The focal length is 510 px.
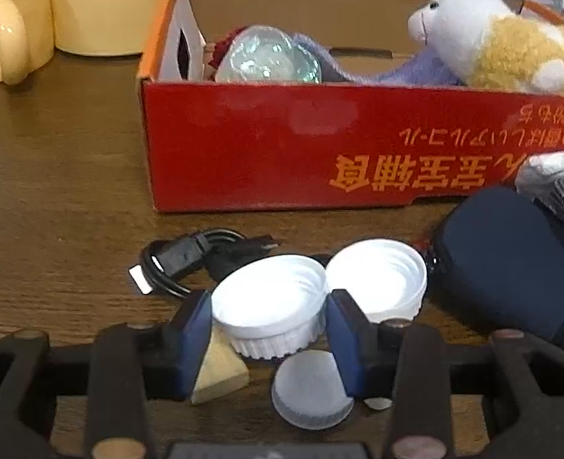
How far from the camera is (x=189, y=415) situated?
0.565ft

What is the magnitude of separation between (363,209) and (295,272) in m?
0.107

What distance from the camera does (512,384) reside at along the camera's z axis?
0.079 meters

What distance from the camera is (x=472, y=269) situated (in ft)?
0.641

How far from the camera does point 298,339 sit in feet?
0.495

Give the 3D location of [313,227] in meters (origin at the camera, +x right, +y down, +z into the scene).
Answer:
(0.016, -0.001, 0.253)

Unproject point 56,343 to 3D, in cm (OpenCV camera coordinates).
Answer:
(-9.0, 4.7, 18.9)

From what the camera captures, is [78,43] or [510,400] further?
[78,43]

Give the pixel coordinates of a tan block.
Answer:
[215,369]

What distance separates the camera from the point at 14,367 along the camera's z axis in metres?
0.081

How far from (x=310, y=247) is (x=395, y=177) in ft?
0.181

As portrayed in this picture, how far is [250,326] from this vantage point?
0.485 feet

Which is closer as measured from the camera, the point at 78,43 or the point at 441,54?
the point at 441,54

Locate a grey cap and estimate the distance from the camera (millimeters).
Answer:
(309, 387), 174 millimeters

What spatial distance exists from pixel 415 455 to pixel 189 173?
0.624 ft

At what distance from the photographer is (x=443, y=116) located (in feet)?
0.744

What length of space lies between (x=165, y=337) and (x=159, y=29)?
0.649ft

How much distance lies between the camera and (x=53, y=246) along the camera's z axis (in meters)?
0.231

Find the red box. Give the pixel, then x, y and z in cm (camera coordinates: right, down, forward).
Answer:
(412, 157), at (6.3, -3.4, 24.2)

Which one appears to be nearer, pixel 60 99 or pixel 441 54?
pixel 441 54
